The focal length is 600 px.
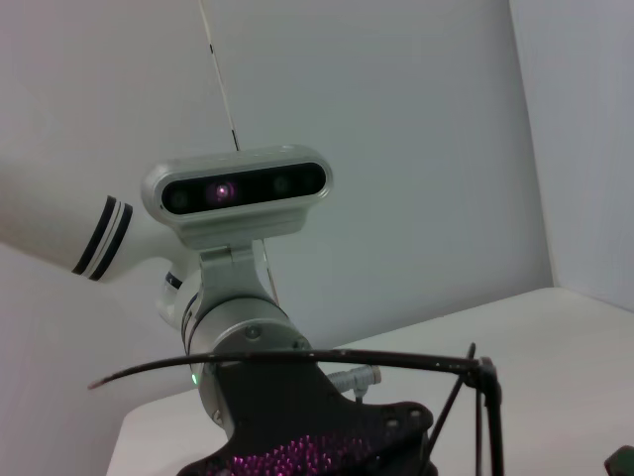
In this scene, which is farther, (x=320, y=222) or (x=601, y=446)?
(x=320, y=222)

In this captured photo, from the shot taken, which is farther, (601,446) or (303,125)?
(303,125)

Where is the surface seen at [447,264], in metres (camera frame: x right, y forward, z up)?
(0.165, 0.801, -0.033)

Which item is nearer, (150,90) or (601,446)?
(601,446)

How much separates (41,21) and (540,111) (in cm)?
58.6

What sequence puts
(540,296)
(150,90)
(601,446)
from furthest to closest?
(540,296)
(150,90)
(601,446)

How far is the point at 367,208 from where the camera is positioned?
2.492 feet

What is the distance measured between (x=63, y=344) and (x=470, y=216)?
1.728 ft

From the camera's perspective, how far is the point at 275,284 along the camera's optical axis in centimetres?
75.0

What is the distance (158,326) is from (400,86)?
1.360 feet

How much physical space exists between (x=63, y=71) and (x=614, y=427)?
0.64m

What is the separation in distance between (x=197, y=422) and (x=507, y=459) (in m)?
0.34

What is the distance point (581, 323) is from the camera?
707 mm

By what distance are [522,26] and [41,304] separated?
0.66 m

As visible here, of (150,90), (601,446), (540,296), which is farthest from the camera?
(540,296)

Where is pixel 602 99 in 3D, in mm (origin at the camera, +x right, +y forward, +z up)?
(294, 638, 147)

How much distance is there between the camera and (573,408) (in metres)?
0.54

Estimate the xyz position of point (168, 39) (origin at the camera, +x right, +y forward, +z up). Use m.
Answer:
(-0.173, 0.675, 0.224)

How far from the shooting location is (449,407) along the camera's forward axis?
0.57m

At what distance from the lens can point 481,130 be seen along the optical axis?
0.78 metres

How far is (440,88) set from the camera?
0.75 meters

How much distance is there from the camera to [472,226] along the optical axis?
0.80 metres

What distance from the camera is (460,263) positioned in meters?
0.81
